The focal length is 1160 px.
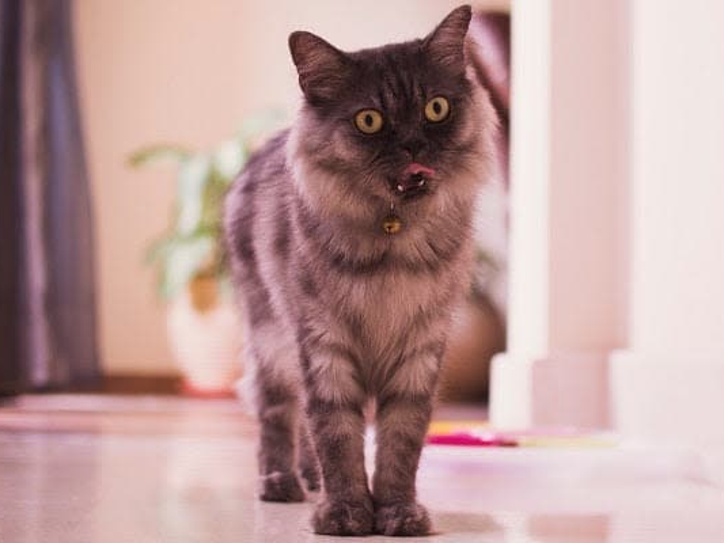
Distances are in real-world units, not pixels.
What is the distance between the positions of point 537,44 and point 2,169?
2.36m

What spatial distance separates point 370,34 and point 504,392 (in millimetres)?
3082

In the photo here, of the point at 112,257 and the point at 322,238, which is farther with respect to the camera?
the point at 112,257

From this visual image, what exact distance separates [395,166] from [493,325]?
339 cm

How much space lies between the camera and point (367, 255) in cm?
144

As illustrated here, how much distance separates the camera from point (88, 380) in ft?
15.9

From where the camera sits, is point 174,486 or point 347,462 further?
point 174,486

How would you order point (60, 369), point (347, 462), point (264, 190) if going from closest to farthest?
1. point (347, 462)
2. point (264, 190)
3. point (60, 369)

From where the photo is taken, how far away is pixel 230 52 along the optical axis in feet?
18.5

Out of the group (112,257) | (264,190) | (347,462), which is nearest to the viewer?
(347,462)

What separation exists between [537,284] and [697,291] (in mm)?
592

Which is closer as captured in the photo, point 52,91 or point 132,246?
point 52,91

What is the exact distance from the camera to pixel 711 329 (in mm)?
2038

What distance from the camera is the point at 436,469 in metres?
2.15

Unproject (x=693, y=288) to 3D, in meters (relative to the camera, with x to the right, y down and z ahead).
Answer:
(0.60, 0.03, 2.13)

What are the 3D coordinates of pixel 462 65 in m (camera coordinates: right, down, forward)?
(0.13, -0.26, 1.49)

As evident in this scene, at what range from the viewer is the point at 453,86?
57.5 inches

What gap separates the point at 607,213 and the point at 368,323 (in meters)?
1.28

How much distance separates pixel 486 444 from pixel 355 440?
0.80m

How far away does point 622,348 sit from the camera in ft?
8.52

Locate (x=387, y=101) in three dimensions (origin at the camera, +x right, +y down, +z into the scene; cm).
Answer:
(3, -21, 140)

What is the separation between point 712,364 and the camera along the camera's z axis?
1977 millimetres

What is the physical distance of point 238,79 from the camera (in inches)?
223
